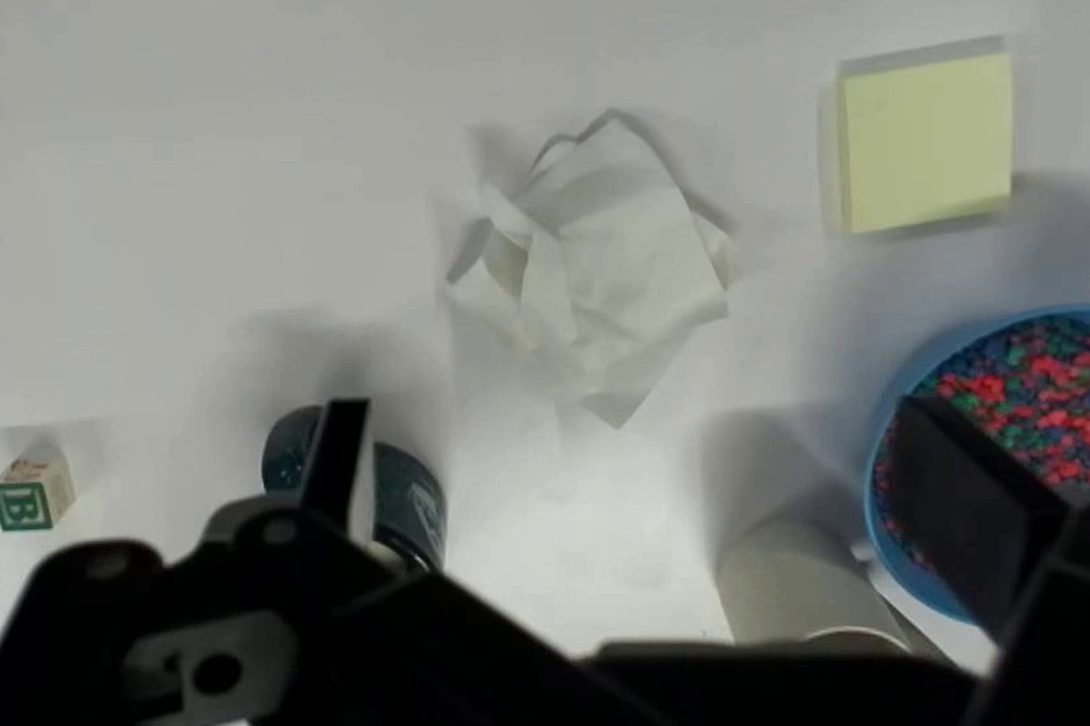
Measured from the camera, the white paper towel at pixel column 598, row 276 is 51 centimeters away.
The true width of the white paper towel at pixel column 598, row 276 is 12 centimeters.
